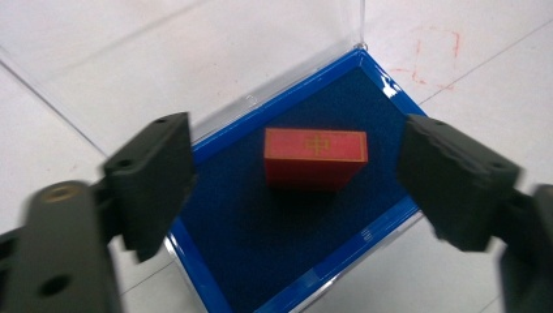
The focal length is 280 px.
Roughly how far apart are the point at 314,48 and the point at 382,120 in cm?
6.5

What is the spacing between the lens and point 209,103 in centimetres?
16.1

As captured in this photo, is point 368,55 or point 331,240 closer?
point 331,240

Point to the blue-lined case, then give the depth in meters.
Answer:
(287, 235), 0.122 meters

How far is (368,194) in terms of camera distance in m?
0.13

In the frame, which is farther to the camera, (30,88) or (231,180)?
(30,88)

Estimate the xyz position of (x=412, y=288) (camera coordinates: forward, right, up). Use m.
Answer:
(0.127, 0.062, -0.060)

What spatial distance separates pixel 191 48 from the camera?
0.17 m

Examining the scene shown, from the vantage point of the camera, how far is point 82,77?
16.7 centimetres

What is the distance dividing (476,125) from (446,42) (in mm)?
57

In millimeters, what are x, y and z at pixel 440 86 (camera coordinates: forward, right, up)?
(163, 95, 41)

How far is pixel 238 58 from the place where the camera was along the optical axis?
17.1cm

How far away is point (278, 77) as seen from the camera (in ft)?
0.55

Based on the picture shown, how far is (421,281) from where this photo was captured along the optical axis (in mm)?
128

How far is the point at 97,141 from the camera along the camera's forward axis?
153 millimetres

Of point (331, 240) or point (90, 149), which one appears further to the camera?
point (90, 149)

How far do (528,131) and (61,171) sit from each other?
252mm

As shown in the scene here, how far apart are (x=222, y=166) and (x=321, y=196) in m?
0.05
